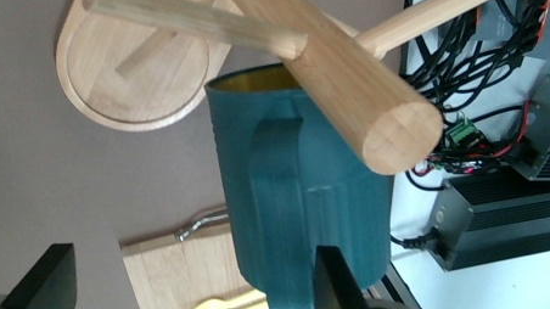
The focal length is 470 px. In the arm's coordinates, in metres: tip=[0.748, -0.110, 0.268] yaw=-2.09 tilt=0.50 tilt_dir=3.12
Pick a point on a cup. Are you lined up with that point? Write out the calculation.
Cup: at (299, 191)
Spot straight below the gripper: (126, 22)
Offset right in the picture ≈ 0.044 m
Offset up in the picture ≈ 0.018 m (measured in the arm's xy plane; from this camera angle, the point appears below the landing spot)
Picture right, in the arm's axes = (cos(yaw), sin(yaw)) = (cos(-2.09), sin(-2.09)) = (-0.496, -0.868)
Picture up, in the arm's axes = (-sin(yaw), cos(yaw)) = (0.868, -0.496)
Move = offset right × picture right + offset up × picture up = 0.044 × (-0.496, -0.868) + 0.018 × (0.868, -0.496) = (-0.006, -0.047) m
Goal = tip + move = (0.748, -0.110) + (-0.006, -0.047) = (0.742, -0.157) m
Length of the move = √((-0.006)² + (-0.047)²) = 0.047 m
Lined up (within 0.02 m)? 0.047 ≥ 0.02, so no
